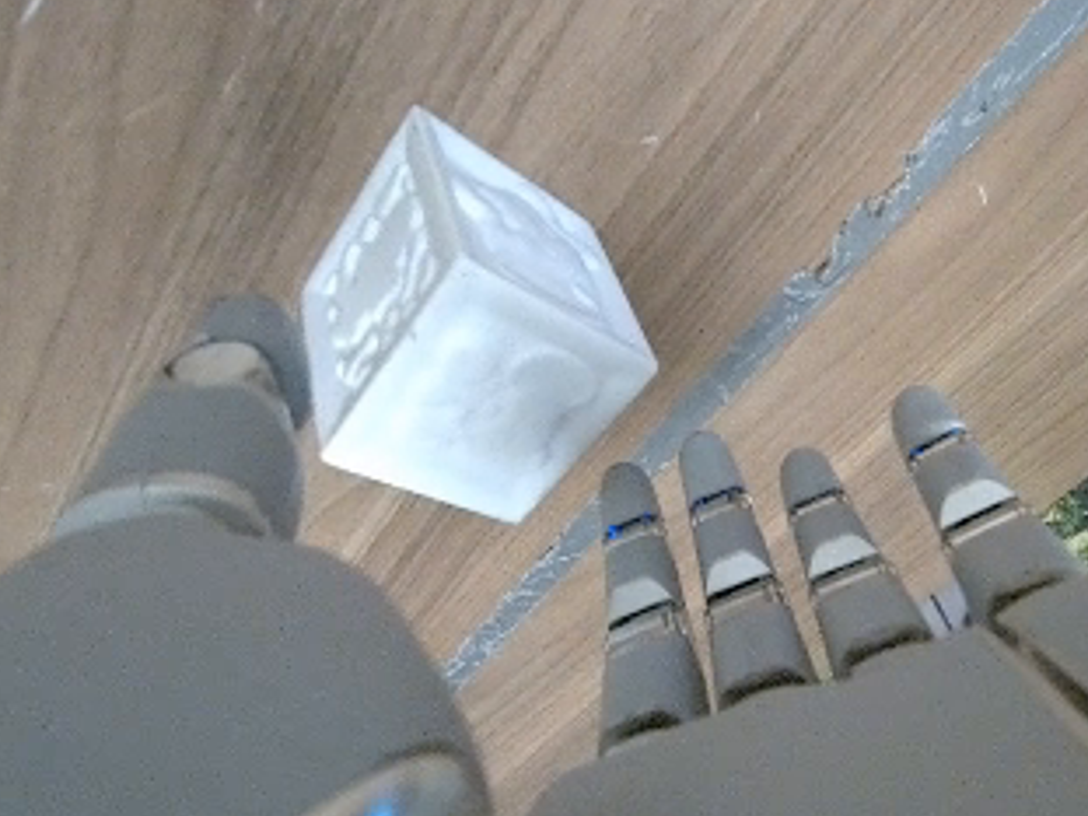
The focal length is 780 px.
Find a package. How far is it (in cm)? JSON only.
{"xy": [470, 320], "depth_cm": 15.0}
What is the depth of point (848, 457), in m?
0.33
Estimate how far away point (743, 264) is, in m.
0.23
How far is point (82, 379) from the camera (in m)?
0.19
